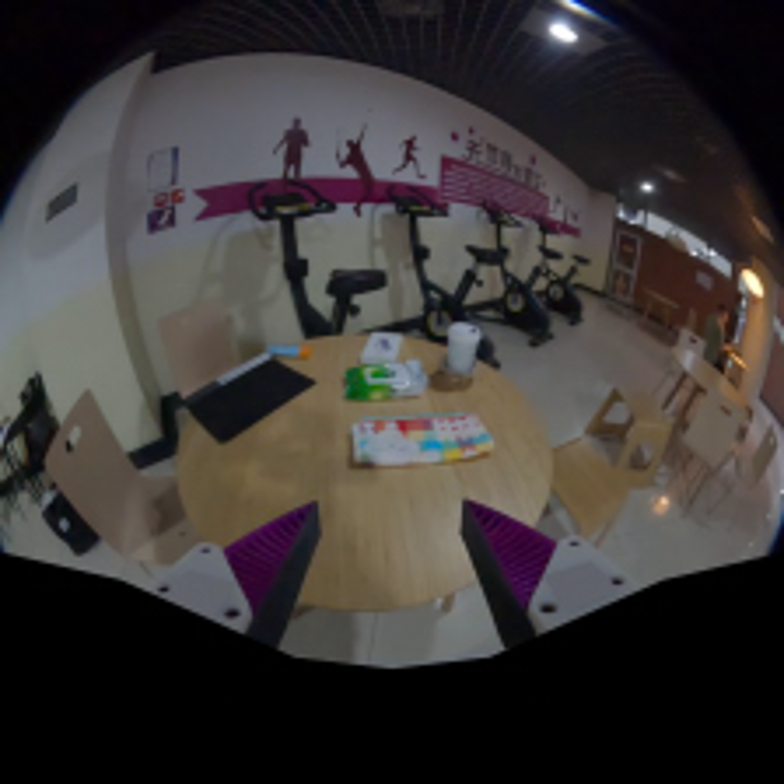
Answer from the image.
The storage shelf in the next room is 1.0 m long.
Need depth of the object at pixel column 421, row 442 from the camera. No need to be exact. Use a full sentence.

The camera sees the object at pixel column 421, row 442 at a depth of 63 centimetres.

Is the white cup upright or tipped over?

Upright

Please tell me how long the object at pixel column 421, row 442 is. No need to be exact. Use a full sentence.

The length of the object at pixel column 421, row 442 is about 30 centimetres.

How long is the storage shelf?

The storage shelf is 1.0 m long.

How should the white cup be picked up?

Grip its sides gently, keeping it upright

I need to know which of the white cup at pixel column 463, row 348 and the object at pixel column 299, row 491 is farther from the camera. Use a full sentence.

Between the white cup at pixel column 463, row 348 and the object at pixel column 299, row 491, the more distant from the lens is the white cup.

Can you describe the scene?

A round wooden table holds a white cup, a green and white package, a colorful packet and a flat black item. Behind it, a row of exercise bikes stands along a wall decorated with sports silhouettes. Chairs surround the table, and more seating is visible to the right.

